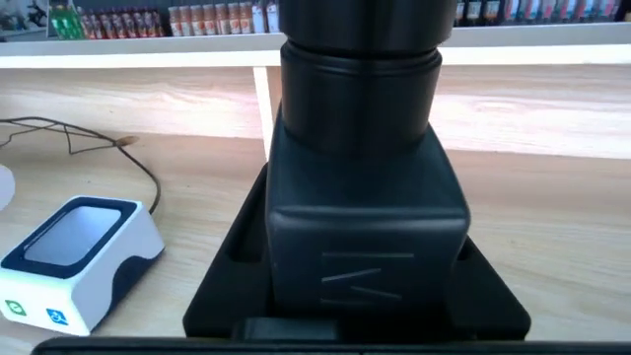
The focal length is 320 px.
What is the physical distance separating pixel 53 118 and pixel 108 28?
1.38 metres

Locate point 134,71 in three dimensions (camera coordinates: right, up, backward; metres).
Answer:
(-0.314, 0.185, -0.567)

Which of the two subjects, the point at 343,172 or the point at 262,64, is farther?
the point at 262,64

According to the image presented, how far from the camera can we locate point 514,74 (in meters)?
0.40

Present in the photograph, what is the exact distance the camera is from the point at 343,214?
56 millimetres

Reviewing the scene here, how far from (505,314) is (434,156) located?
3.7 cm

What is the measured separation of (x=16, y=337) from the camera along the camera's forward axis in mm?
280

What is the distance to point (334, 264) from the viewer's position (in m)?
0.06

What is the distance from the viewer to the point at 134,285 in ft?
1.04

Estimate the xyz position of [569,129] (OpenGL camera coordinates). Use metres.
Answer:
(0.340, 0.061, -0.420)

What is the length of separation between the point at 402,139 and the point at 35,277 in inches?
12.76

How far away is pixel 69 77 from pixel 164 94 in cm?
20.3

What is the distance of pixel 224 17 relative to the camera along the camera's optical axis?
1655 mm

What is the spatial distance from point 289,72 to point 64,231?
1.109 ft

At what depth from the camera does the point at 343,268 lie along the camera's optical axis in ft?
0.20

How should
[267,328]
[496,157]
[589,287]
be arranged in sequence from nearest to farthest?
[267,328] → [589,287] → [496,157]

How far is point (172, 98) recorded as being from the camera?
574 millimetres

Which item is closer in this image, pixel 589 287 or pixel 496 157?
pixel 589 287

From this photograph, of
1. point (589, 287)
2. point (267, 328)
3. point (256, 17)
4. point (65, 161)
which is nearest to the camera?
point (267, 328)

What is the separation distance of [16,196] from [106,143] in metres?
0.17

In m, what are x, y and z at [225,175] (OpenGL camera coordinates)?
(-0.129, 0.001, -0.479)

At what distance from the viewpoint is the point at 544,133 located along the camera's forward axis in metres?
0.43

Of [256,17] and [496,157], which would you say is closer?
[496,157]
